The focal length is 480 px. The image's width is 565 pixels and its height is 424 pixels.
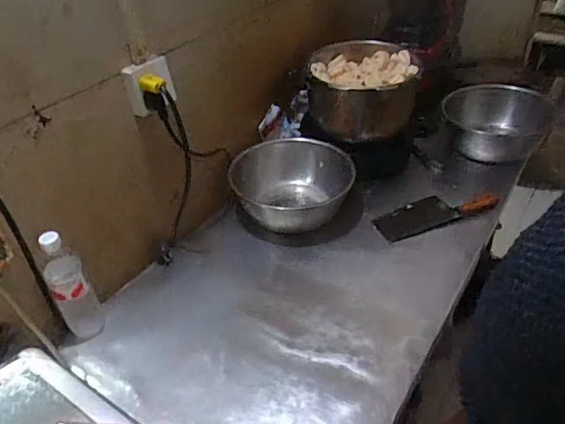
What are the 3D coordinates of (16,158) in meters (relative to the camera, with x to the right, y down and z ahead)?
(-0.451, -0.091, 0.809)

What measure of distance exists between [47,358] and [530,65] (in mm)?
1955

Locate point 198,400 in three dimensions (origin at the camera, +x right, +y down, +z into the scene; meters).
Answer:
(-0.144, 0.324, 0.819)

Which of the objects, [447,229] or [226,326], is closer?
[226,326]

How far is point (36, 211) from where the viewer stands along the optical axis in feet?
2.873

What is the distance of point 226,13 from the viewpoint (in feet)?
3.490

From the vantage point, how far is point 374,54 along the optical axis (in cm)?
124.9

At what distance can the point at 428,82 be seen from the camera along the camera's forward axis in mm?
1302

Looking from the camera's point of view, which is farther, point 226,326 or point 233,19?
point 233,19

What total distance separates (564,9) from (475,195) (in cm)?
128.3

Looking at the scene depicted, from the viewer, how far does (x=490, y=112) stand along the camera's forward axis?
1.446 metres

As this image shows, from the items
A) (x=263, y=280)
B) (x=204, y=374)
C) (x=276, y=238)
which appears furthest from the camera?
(x=276, y=238)

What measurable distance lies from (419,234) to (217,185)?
50.7 centimetres

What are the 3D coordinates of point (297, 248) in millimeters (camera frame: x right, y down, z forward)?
(33, 85, 1097)

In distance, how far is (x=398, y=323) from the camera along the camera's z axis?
3.002ft

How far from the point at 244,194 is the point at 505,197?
0.647 meters

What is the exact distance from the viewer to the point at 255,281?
103.2cm

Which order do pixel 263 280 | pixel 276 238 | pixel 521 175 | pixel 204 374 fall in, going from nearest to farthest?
1. pixel 204 374
2. pixel 263 280
3. pixel 276 238
4. pixel 521 175

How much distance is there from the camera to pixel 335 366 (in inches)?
33.38

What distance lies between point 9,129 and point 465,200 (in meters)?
0.982

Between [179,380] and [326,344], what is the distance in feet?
0.895

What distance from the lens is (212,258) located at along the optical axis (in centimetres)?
108.0
